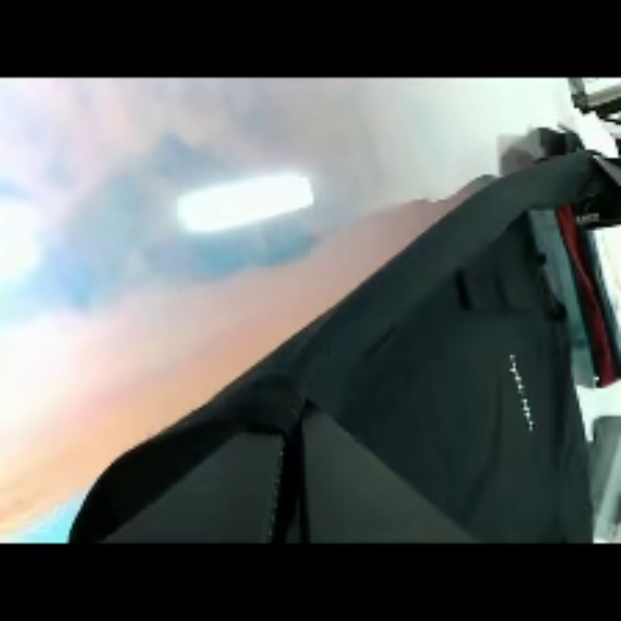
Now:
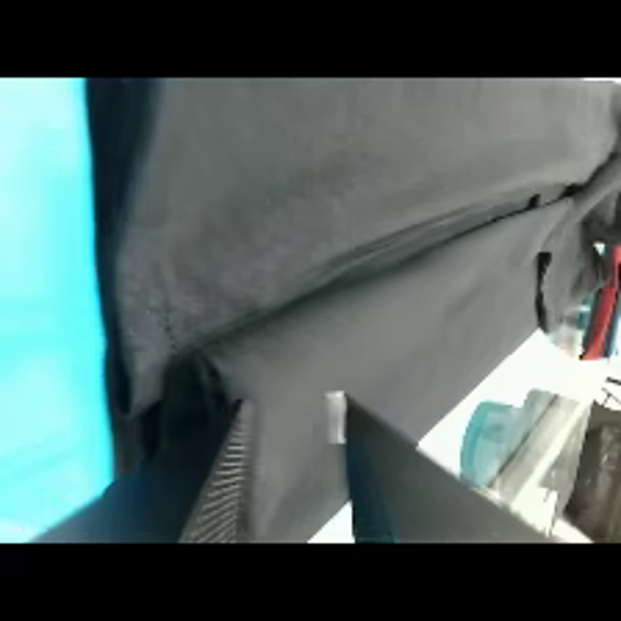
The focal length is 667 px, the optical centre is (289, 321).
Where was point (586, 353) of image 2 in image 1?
[604, 385]
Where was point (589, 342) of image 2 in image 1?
[601, 374]
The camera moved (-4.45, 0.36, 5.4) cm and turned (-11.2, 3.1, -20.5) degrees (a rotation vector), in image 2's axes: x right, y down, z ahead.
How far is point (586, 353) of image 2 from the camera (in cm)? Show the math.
In image 1: (604, 385)
Lens distortion: small
With the camera's turn undone = (604, 385) rotated by (11.2, -3.1, 20.5) degrees = (539, 353)
Shift in x = 539 - 586 = -47 px
Pixels from centre = 539 - 289 = 250 px
Depth = (focal length * move right - pixels from centre * move ahead) / shift = (667 * (-4.45) - 250 * 5.4) / (-47) = (-2968.15 - 1350) / (-47) = -4318.15 / (-47) = 91.9 cm
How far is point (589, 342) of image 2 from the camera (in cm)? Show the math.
In image 1: (601, 374)
Lens distortion: small
With the camera's turn undone = (601, 374) rotated by (11.2, -3.1, 20.5) degrees = (541, 343)
Shift in x = 541 - 589 = -48 px
Pixels from centre = 541 - 289 = 252 px
Depth = (focal length * move right - pixels from centre * move ahead) / shift = (667 * (-4.45) - 252 * 5.4) / (-48) = (-2968.15 - 1360.8) / (-48) = -4328.95 / (-48) = 90.2 cm
